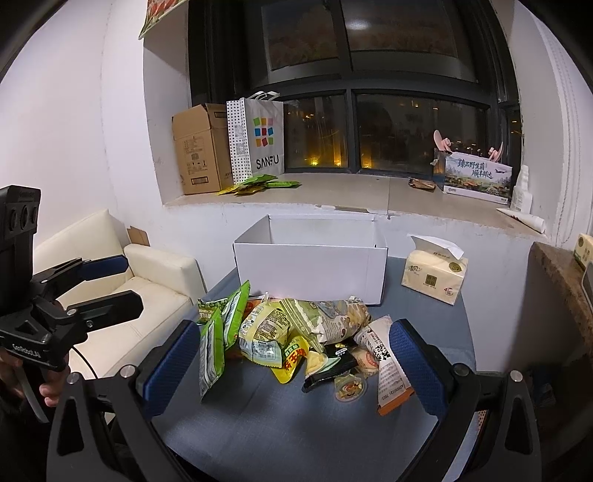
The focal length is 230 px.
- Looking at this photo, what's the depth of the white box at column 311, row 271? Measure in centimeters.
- It's roughly 41.9 centimeters from the lens.
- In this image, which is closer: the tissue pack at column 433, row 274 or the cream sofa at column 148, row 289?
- Closer: the tissue pack
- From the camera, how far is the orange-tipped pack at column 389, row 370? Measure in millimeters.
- Its depth is about 226 millimeters.
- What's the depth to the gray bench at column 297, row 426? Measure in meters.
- Estimated at 0.239 meters.
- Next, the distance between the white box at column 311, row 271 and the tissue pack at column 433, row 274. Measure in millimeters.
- Around 252 millimeters.
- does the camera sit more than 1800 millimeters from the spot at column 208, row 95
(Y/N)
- N
